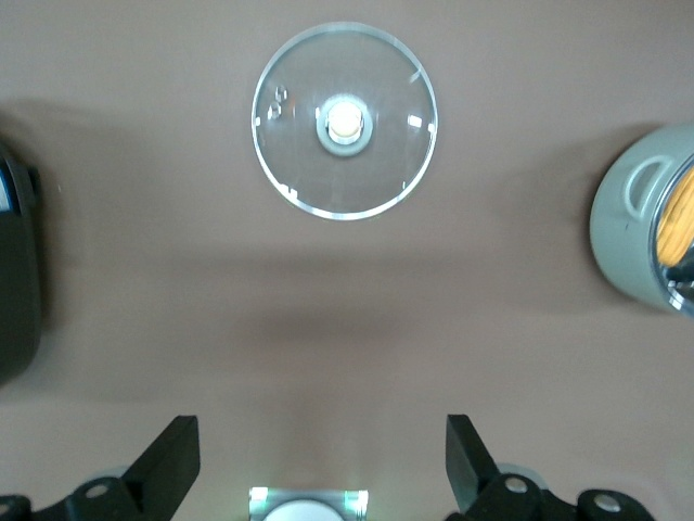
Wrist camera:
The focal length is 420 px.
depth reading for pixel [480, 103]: 54.6cm
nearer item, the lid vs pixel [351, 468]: The lid
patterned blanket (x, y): Patterned blanket not found
